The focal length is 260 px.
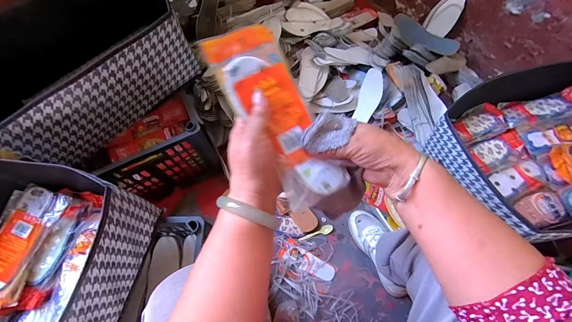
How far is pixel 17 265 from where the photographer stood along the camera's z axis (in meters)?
0.483

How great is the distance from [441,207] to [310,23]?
859 millimetres

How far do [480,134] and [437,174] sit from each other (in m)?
0.469

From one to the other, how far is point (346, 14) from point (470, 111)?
65.2 centimetres

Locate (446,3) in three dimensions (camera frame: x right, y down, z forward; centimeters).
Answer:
(57.2, -56.1, 93.5)

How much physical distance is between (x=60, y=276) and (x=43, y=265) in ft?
0.128

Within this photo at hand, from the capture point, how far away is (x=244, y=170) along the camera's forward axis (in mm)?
276

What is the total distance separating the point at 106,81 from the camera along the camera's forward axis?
0.530 meters

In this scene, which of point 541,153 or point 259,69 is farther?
point 541,153

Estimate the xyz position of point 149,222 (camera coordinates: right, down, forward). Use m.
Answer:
(-0.262, 0.117, 0.504)

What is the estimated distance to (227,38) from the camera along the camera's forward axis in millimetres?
293

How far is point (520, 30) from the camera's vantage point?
851mm

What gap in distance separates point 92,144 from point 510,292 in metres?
0.760

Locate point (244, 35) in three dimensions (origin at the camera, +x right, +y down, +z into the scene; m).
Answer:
(-0.048, -0.143, 0.301)

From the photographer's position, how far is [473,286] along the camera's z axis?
25.8 centimetres

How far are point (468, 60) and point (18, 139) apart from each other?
136.9 cm

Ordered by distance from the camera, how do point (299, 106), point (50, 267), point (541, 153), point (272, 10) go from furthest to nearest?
point (272, 10) > point (541, 153) > point (50, 267) > point (299, 106)

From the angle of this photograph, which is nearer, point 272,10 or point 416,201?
point 416,201

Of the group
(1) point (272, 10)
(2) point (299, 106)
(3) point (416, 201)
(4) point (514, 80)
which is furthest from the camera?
(1) point (272, 10)

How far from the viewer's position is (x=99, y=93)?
53.2cm

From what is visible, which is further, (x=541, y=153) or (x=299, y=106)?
(x=541, y=153)

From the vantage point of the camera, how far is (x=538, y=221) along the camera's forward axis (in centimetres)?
54.9

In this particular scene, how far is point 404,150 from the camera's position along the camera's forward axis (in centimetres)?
28.8
